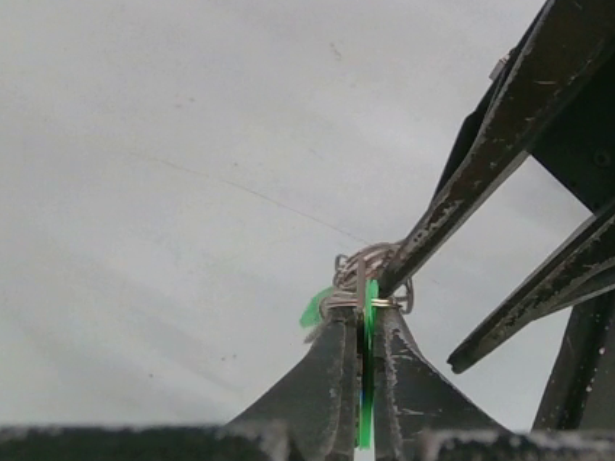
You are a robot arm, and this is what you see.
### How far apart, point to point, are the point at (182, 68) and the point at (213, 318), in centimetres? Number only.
23.3

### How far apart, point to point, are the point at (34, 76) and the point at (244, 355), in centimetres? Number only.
29.7

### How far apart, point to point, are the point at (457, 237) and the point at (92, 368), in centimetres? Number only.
27.4

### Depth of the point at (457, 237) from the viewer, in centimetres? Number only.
47.8

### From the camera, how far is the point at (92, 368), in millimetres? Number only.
407

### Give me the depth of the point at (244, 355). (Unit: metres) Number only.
0.417

